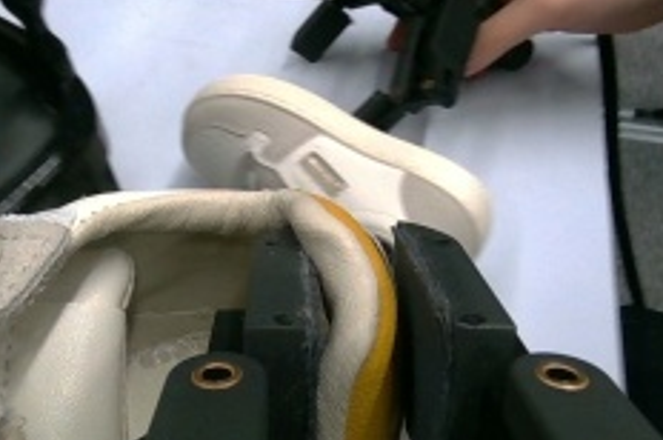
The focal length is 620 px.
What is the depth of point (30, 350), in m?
0.10
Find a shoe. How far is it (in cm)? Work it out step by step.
Position in the image: (270, 135)
Opposite edges: (188, 115), (489, 204)
Apparent size = sqrt((489 - 188)**2 + (204 - 115)**2) = 314 px
True size ~ 15.1 cm
Depth = focal length * true size / apparent size = 620 * 15.1 / 314 = 29.8 cm
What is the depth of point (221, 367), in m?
0.07
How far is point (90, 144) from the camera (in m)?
0.24
